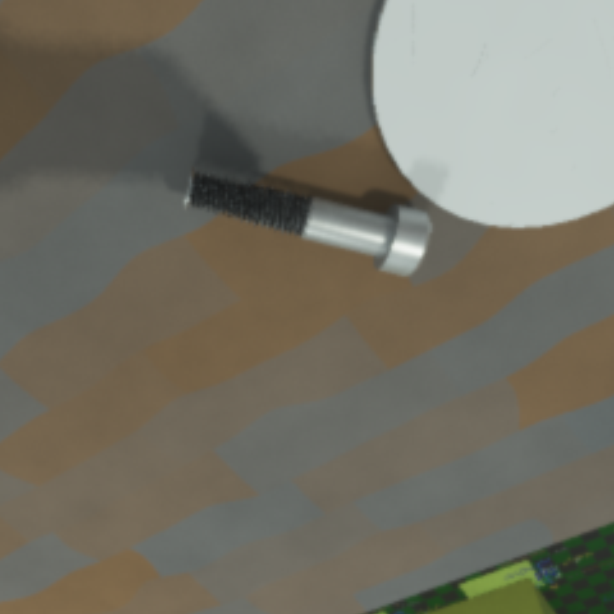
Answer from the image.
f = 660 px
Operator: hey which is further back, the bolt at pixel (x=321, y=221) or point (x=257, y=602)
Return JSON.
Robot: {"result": "point (x=257, y=602)"}
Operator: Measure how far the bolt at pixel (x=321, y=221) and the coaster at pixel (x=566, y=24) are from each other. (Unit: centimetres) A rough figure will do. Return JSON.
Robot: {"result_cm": 7}
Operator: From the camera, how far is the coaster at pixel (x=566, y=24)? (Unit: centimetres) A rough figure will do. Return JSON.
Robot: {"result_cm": 17}
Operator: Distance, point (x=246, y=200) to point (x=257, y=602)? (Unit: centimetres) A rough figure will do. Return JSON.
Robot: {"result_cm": 19}
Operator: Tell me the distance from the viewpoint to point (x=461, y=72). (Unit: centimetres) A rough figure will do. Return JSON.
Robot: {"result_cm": 17}
